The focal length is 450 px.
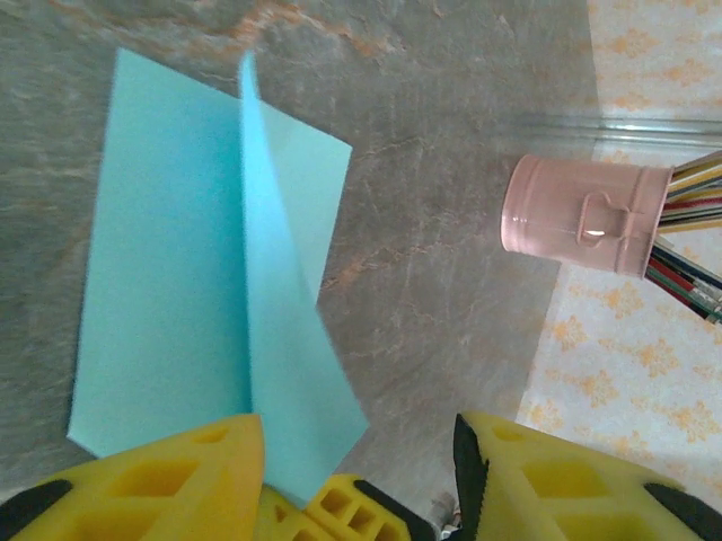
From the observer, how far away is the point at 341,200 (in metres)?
0.197

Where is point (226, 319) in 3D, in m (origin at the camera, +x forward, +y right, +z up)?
(0.155, -0.045, -0.017)

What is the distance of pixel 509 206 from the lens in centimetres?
38.5

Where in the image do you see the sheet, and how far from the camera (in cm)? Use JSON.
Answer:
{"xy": [181, 282], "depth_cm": 13.9}

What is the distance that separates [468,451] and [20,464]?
11.3cm

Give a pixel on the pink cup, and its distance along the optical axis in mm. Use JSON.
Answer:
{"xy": [582, 214], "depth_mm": 347}

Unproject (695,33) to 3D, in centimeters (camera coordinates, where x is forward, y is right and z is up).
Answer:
(49.1, 37.9, 26.6)

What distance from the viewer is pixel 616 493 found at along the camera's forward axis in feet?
0.198

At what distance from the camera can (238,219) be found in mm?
151

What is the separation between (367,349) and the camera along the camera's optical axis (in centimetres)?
24.8

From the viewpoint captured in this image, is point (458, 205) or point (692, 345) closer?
point (458, 205)

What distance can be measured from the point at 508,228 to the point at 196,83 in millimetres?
322

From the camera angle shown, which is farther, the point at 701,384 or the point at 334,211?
the point at 701,384

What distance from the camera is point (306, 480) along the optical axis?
0.158 m

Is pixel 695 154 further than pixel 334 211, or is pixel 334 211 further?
pixel 695 154

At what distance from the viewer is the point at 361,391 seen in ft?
0.837

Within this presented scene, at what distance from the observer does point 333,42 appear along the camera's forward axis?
170 mm

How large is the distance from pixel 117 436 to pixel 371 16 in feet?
0.601

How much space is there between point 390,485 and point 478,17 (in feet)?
1.049
